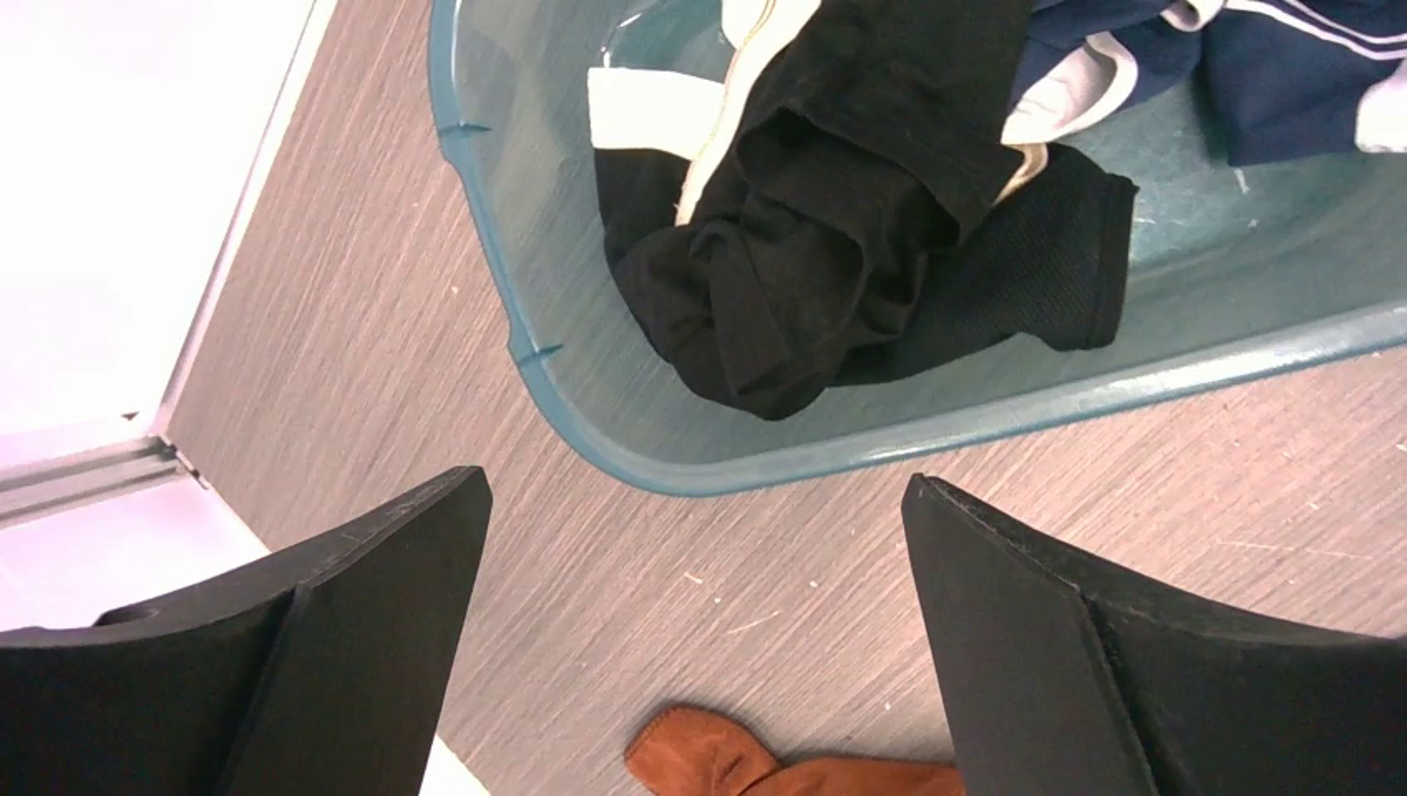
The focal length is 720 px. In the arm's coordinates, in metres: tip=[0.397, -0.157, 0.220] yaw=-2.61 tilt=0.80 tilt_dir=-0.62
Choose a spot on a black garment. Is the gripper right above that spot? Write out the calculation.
Black garment: pixel (774, 291)
Spot straight below the gripper: (846, 387)
Offset right in the image ~ -0.013 m
Offset up in the image ~ 0.040 m
Image right, in the arm's axes = (cos(yaw), sin(yaw)) = (cos(-2.61), sin(-2.61)) = (-0.862, -0.507)
Image up, in the arm's axes = (-sin(yaw), cos(yaw)) = (0.507, -0.862)
Move = offset right * image right + offset up * image up = -0.013 * (-0.862, -0.507) + 0.040 * (0.507, -0.862) = (0.031, -0.028) m
New position = tip + move = (0.397, -0.157) + (0.031, -0.028) = (0.428, -0.185) m
Length of the move = sqrt(0.031**2 + (-0.028)**2) = 0.042 m
Lined up (within 0.02 m)? 0.042 >= 0.02, so no
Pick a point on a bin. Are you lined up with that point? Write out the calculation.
Bin: pixel (1268, 277)
Spot straight below the gripper: (846, 387)
Offset right in the image ~ 0.147 m
Offset up in the image ~ 0.046 m
Image right, in the arm's axes = (cos(yaw), sin(yaw)) = (cos(-2.61), sin(-2.61)) = (-0.862, -0.507)
Image up, in the arm's axes = (-sin(yaw), cos(yaw)) = (0.507, -0.862)
Move = offset right * image right + offset up * image up = 0.147 * (-0.862, -0.507) + 0.046 * (0.507, -0.862) = (-0.103, -0.114) m
New position = tip + move = (0.397, -0.157) + (-0.103, -0.114) = (0.294, -0.271) m
Length of the move = sqrt((-0.103)**2 + (-0.114)**2) = 0.154 m
Lined up (within 0.02 m)? 0.154 >= 0.02, so no
